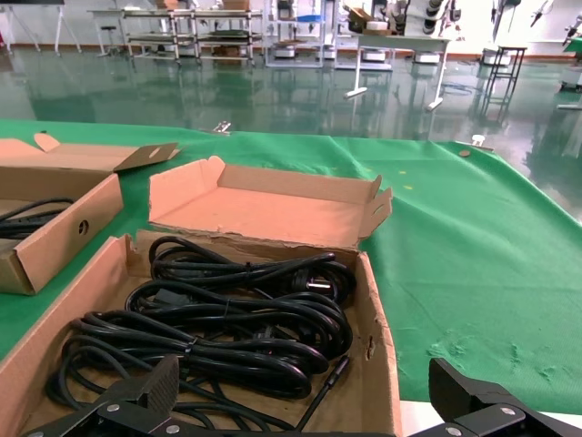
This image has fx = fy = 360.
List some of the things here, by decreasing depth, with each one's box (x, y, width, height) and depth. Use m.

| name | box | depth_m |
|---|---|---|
| black stool | [98, 25, 20, 32] | 4.995 |
| metal shelf cart | [122, 10, 74, 55] | 4.656 |
| metal shelf cart | [263, 0, 63, 67] | 4.441 |
| metal shelf cart | [192, 10, 71, 56] | 4.345 |
| black stool | [487, 45, 40, 48] | 3.463 |
| open cardboard box | [348, 6, 26, 22] | 2.803 |
| white folding table | [344, 35, 106, 76] | 2.615 |
| open cardboard box | [0, 134, 177, 161] | 0.460 |
| open cardboard box | [0, 157, 401, 280] | 0.442 |
| black coiled cable | [0, 198, 74, 41] | 0.387 |
| black coiled cable | [149, 236, 207, 68] | 0.355 |
| black coiled cable | [125, 279, 228, 81] | 0.273 |
| black coiled cable | [45, 334, 304, 98] | 0.261 |
| black coiled cable | [71, 310, 257, 89] | 0.248 |

